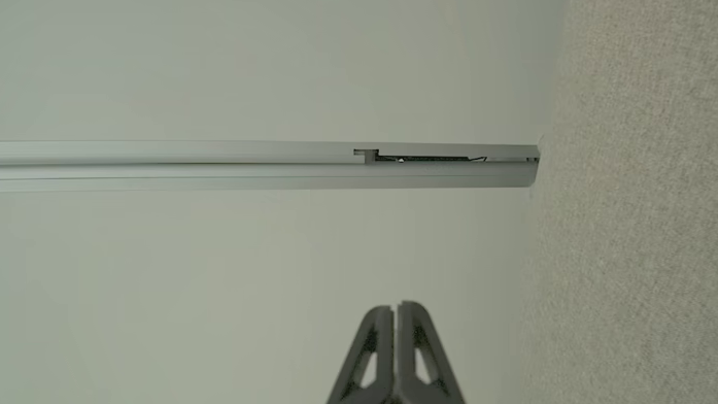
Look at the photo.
point <671, 71> distance to camera	9.0 inches
point <551, 401> ↔ point <579, 253> distance	4.4 inches
more remote of point <660, 107> and point <560, 328>	Point <560, 328>
point <626, 360> z distance from camera	9.3 inches
camera proximity point <579, 253> vs point <665, 55>	Point <665, 55>
depth at point <551, 401>	13.2 inches
estimated 3D distance, point <560, 328> to point <660, 107>	6.4 inches
